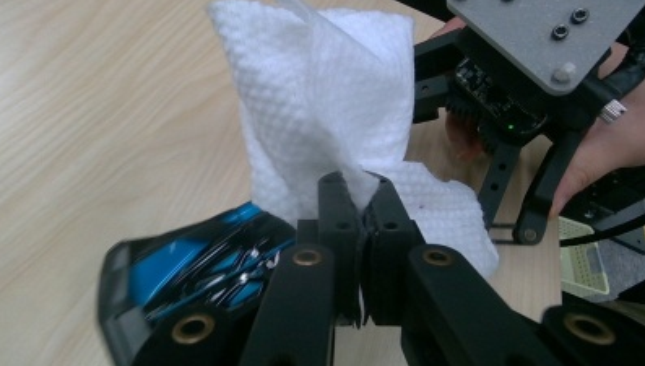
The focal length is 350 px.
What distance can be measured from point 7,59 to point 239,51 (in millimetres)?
211

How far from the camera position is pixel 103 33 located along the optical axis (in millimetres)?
239

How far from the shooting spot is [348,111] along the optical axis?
0.316 ft

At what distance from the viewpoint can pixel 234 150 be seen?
0.213 metres

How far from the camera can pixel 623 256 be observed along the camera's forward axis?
1.138m

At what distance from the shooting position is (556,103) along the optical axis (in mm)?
146

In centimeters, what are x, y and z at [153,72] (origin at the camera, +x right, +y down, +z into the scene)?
(-11.2, -7.3, 23.0)

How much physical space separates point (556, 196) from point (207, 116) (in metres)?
0.198

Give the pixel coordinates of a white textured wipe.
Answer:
[332,98]

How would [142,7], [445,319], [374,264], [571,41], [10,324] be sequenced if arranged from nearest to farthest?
[445,319]
[374,264]
[571,41]
[10,324]
[142,7]

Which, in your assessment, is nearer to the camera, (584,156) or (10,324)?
(10,324)

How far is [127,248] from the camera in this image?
138mm

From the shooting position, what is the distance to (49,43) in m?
0.223

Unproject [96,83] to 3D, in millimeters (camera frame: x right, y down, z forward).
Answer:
(-140, -61, 215)

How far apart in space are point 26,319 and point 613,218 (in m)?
1.518

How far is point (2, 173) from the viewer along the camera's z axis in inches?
6.81

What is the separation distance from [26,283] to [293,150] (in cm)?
14.2

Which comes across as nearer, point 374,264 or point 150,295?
point 374,264
